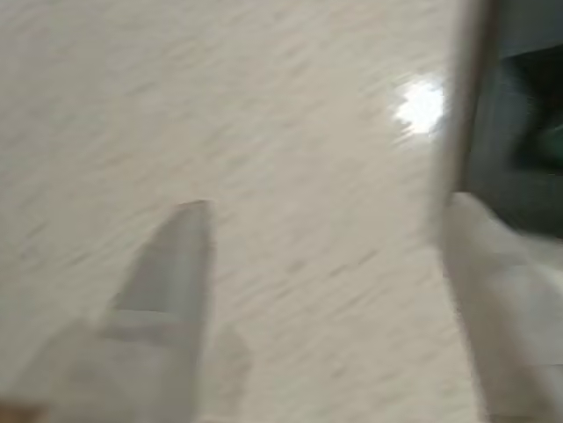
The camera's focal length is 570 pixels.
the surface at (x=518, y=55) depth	9 inches
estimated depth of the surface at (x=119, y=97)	8 inches
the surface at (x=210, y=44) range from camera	9 inches
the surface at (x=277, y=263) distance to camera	8 inches
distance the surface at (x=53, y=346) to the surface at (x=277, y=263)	3 inches
